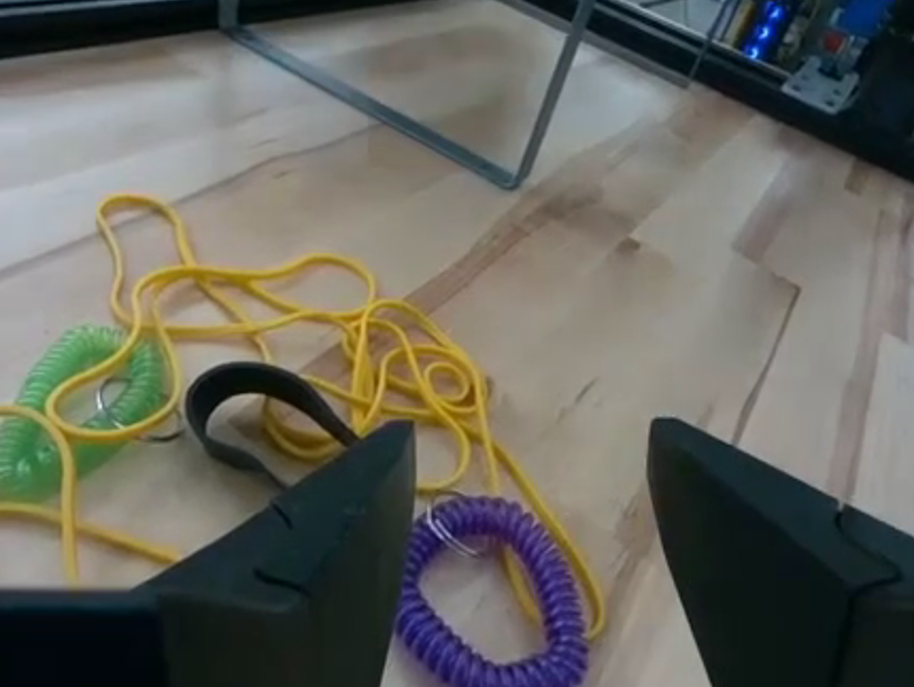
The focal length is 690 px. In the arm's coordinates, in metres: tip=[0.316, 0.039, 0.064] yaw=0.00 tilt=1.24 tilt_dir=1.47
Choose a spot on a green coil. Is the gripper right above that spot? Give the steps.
Green coil: at (18, 464)
Where the gripper would land: (432, 646)
Offset right in the picture: about -0.102 m
Offset up in the picture: about 0.031 m
Picture right, in the arm's axes = (cos(yaw), sin(yaw)) = (cos(0.00), sin(0.00)) = (1.000, 0.000)
Picture up, in the arm's axes = (-sin(yaw), cos(yaw)) = (0.000, 1.000)
Move = offset right * picture right + offset up * picture up = -0.102 * (1.000, 0.000) + 0.031 * (0.000, 1.000) = (-0.102, 0.031) m
Target = tip + move = (0.316, 0.039) + (-0.102, 0.031) = (0.214, 0.070) m
Length of the move = sqrt((-0.102)^2 + 0.031^2) = 0.107 m
Lined up (within 0.02 m)? 0.107 >= 0.02, so no
